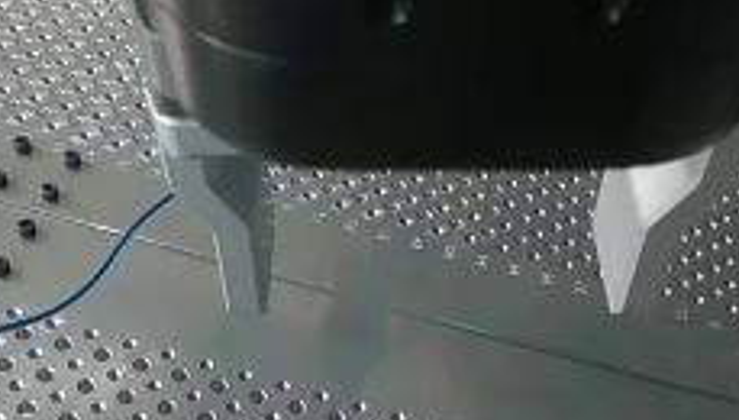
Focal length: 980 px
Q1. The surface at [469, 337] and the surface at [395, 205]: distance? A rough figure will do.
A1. Straight line: 105 mm.

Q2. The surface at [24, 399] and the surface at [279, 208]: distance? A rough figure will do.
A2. Straight line: 185 mm.

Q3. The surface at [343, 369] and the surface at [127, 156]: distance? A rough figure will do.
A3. Straight line: 193 mm.

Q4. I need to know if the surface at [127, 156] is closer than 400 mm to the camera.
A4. no

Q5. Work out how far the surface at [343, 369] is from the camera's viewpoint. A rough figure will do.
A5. Estimated at 501 mm.

